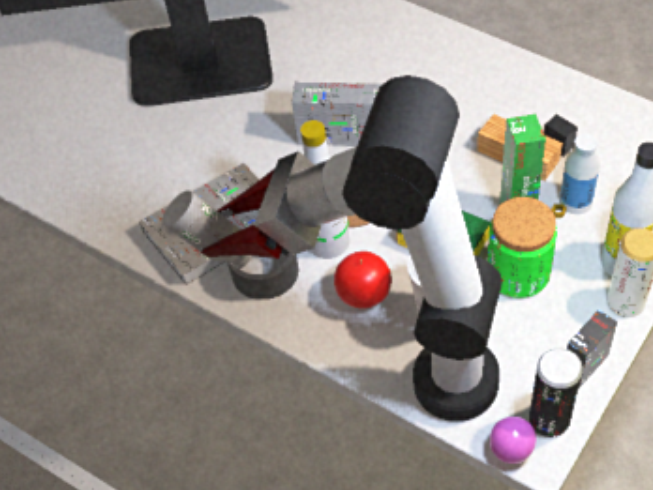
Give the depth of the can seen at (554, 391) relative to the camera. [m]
About 1.17 m from the camera.
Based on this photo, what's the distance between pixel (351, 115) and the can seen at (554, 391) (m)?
approx 0.55 m
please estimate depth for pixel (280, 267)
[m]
It's 1.40 m away.
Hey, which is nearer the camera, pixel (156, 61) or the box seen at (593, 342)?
The box seen at (593, 342).
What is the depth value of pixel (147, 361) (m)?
2.35 m, roughly.
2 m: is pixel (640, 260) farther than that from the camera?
no
